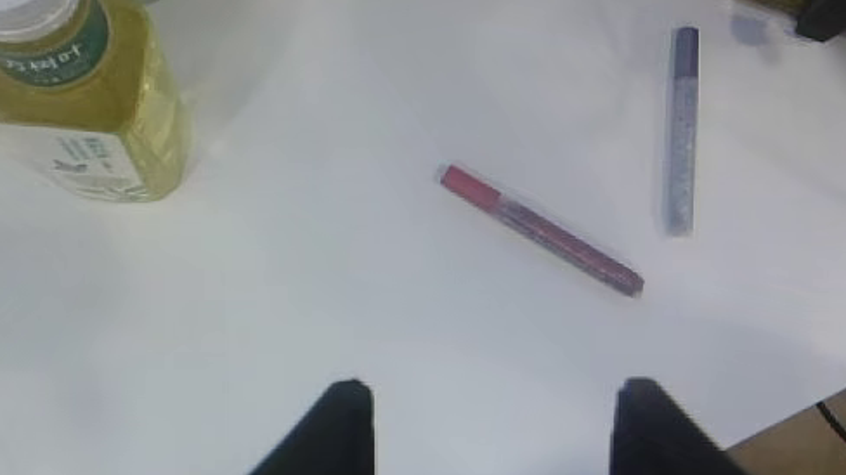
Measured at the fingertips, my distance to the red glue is 36.0 cm.
